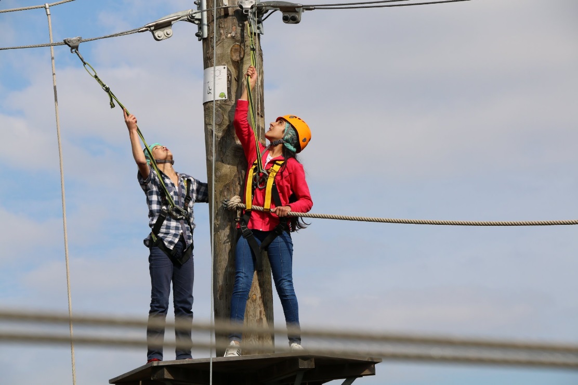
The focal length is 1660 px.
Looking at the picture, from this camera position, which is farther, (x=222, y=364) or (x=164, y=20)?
(x=164, y=20)

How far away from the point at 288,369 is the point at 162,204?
1.74 m

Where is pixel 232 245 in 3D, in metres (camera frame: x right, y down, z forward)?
(-0.41, 0.38, 11.96)

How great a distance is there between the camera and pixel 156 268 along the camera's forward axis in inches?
452

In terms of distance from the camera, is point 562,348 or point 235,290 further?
point 235,290

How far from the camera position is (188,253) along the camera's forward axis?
11.8 m

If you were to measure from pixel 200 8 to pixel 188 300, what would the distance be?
2.52 meters

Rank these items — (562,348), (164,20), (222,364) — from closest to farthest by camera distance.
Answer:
(562,348), (222,364), (164,20)

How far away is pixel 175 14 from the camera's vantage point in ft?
42.6

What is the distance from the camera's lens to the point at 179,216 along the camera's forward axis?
1187 cm

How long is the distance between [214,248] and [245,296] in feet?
2.27

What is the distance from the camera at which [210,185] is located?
1223 cm

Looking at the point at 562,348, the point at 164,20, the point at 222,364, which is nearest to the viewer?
the point at 562,348

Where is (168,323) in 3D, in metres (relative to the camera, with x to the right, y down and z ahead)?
(-0.37, 0.40, 5.09)

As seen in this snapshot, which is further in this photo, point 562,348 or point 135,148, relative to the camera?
point 135,148

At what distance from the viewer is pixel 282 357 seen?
1080cm

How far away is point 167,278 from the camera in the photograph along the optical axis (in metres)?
11.5

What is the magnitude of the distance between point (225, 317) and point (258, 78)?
6.40 feet

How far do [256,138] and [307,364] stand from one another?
201cm

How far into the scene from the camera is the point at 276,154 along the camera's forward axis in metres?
12.2

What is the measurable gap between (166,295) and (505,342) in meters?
6.49

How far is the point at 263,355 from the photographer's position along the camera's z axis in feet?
35.1

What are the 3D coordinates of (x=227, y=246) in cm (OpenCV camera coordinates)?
(-44, 39, 1196)
